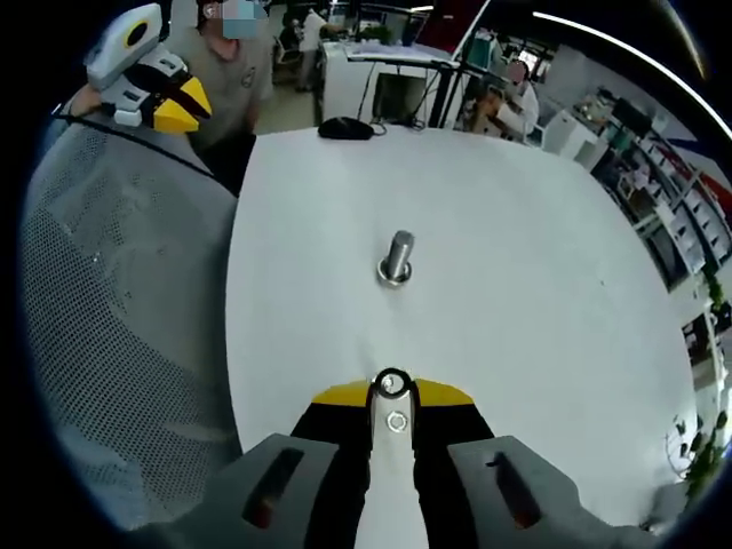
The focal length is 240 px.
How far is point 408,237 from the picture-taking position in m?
0.212

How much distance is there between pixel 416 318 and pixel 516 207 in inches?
12.04

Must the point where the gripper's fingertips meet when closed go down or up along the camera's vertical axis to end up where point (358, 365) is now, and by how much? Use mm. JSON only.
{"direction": "down", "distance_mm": 29}

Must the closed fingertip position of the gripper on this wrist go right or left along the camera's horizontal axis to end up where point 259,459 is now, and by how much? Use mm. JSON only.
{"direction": "left", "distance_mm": 43}

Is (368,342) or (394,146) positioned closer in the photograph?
(368,342)

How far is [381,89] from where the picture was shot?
171.0cm

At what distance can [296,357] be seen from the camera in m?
0.208

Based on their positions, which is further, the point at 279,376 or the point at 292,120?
the point at 292,120

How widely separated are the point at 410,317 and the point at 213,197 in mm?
303

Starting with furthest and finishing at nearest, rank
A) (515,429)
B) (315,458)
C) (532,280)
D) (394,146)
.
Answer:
(394,146) > (532,280) > (515,429) > (315,458)

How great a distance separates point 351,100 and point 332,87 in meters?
0.209

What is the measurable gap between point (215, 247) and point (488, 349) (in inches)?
13.89

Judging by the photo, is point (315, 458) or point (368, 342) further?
point (368, 342)

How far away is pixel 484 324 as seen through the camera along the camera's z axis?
250 mm

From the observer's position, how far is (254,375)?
0.628 ft

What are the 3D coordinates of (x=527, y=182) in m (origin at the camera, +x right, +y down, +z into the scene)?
(0.342, -0.211, 0.453)

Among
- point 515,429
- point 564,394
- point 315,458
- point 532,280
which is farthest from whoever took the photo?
point 532,280

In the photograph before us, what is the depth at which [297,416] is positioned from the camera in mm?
178

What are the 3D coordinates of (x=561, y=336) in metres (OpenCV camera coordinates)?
(0.244, 0.084, 0.250)

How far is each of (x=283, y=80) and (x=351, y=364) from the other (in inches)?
158.20

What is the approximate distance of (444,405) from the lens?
0.261 feet

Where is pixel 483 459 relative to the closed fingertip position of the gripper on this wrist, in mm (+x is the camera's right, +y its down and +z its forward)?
(16, -6, -82)

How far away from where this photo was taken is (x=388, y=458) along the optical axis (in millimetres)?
167

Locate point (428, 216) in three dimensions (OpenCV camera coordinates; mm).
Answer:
(69, -81, 330)

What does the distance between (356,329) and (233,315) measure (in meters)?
0.132

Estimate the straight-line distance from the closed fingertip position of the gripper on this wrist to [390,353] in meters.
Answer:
0.096

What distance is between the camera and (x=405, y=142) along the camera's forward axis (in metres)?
0.453
